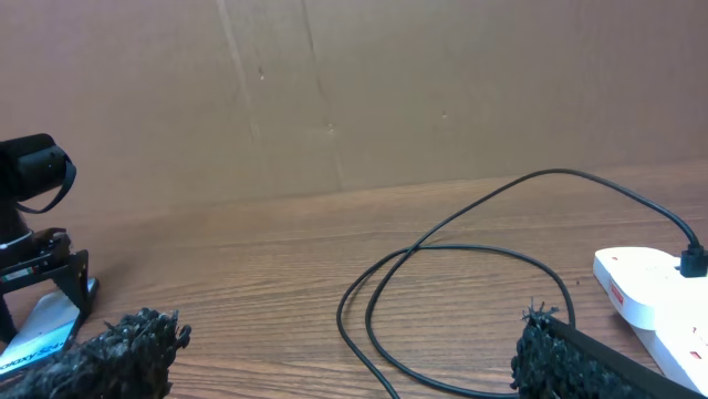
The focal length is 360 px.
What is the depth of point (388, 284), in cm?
40.6
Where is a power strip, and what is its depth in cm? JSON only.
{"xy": [657, 298], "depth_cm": 25.6}
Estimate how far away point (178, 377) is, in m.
0.343
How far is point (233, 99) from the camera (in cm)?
63.5
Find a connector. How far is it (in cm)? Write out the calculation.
Position in the image: (694, 256)
Edge pixels: (694, 246), (694, 276)
Span in the image = 276 - 246 = 30 px
True span ~ 2.2 cm
Depth = focal length * true span / span in the image = 360 * 2.2 / 30 = 26.4 cm
